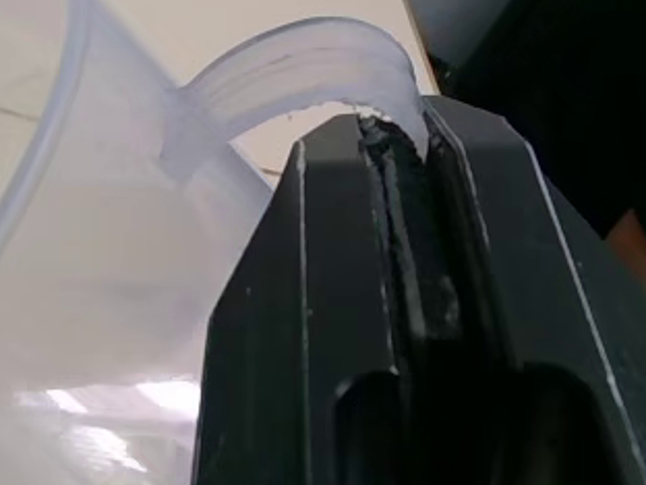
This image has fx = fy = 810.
Work out how far the point at (319, 179) is from the camera's viewpoint. Answer in a sentence. -> The distance from the camera to the point at (319, 179) is 2.7 inches.
Based on this photo, what's the distance between the point at (239, 336) and the point at (497, 218)? Answer in a sentence. -> Between the point at (239, 336) and the point at (497, 218), the distance is 0.9 inches.
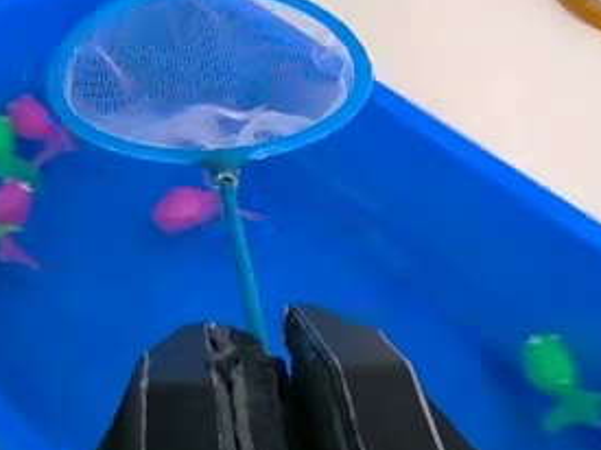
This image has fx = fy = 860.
Work out how far the point at (495, 398) is from the camera's viewpoint. Answer in a sentence. -> The distance from the camera to the point at (495, 398) is 12.4 inches.
Based on this photo, what's the distance between the point at (199, 156) and the point at (337, 116)? Answer in a sentence. -> Between the point at (199, 156) and the point at (337, 116), the distance is 1.3 inches.
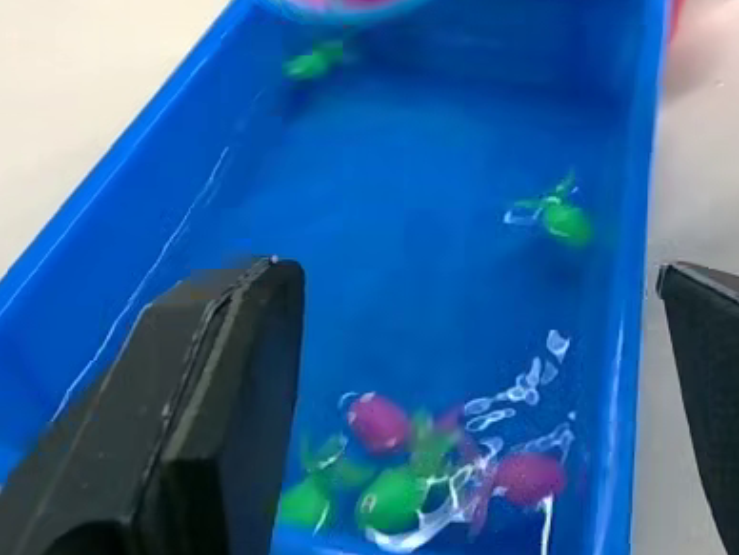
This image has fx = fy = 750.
Work out how far the point at (286, 86) is from the camera's viewpoint. Answer in a sentence. -> The distance from the camera to the point at (286, 86) is 14.7 inches.
Based on this photo, what's the distance between the point at (395, 271) and the point at (286, 86)? Answer in a sentence. -> Between the point at (395, 271) and the point at (286, 86), the distance is 4.8 inches.
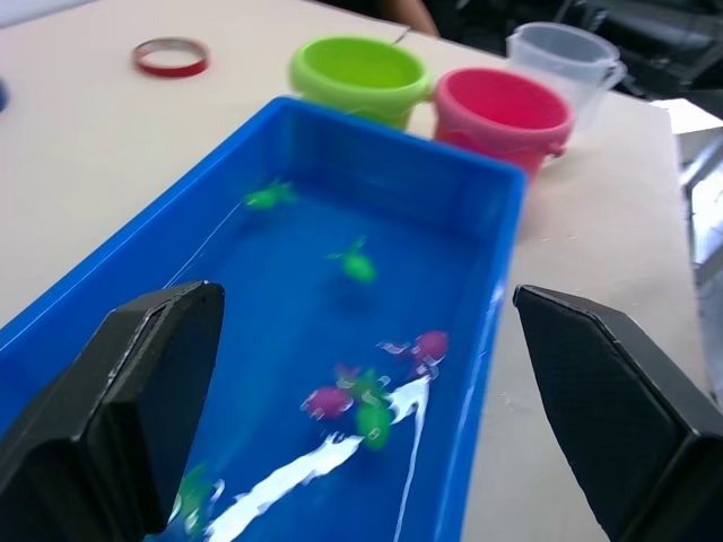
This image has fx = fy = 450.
Work out how far the point at (580, 348) is from the camera's viewpoint. Answer in a sentence. -> The distance from the camera to the point at (580, 348) is 2.9 inches.
Based on this photo, what's the distance between the point at (469, 463) and the point at (373, 516)? Answer in a sentence. -> Between the point at (469, 463) and the point at (373, 516), the distance is 2.3 inches.
